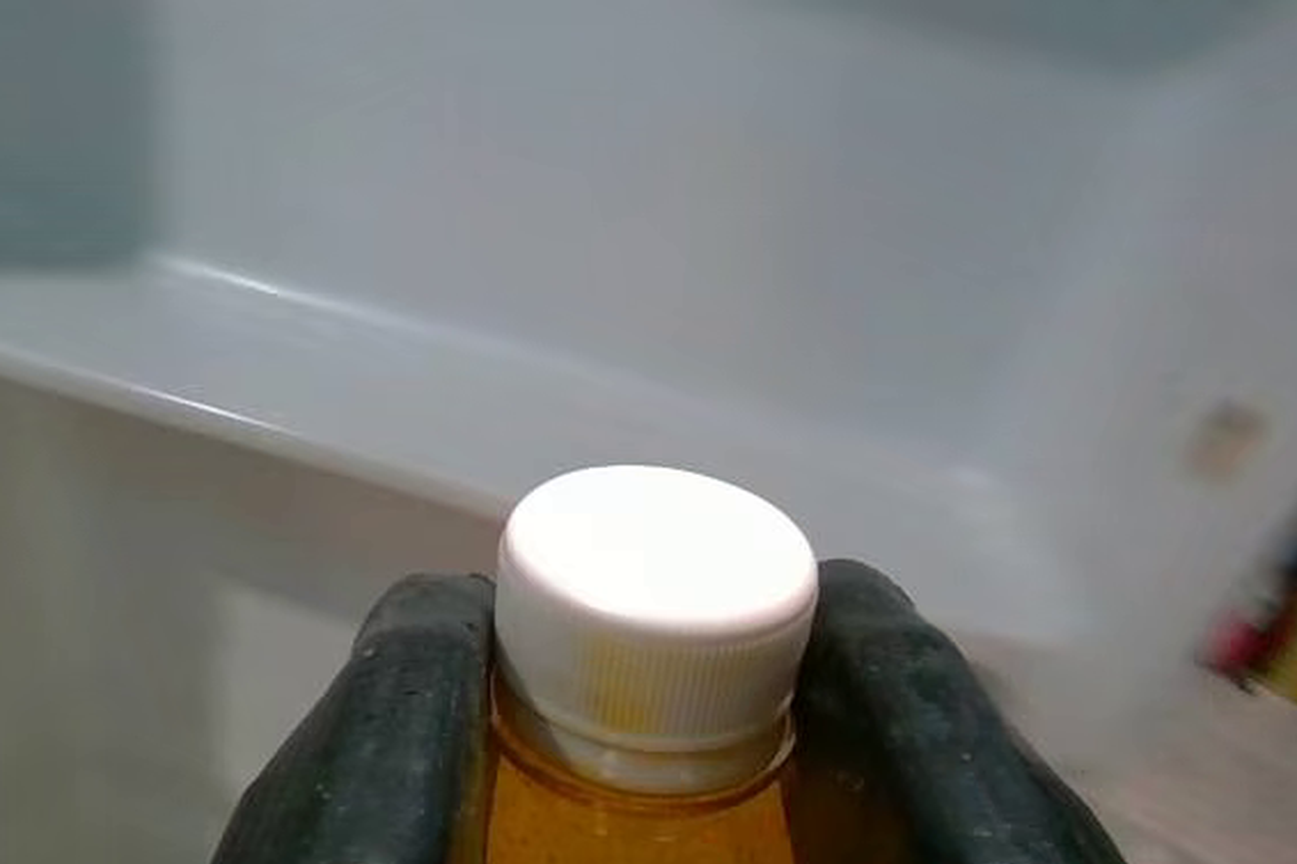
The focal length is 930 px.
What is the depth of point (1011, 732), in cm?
6.7
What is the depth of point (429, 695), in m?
0.068
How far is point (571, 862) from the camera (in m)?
0.081
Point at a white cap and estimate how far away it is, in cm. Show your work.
Pixel: (654, 606)
Edges: (496, 617), (805, 643)
Size in the image = sqrt((805 - 496)^2 + (643 - 617)^2) = 310 px
Actual size ≈ 2.6 cm
Distance = focal length * actual size / size in the image = 930 * 2.6 / 310 = 7.8 cm
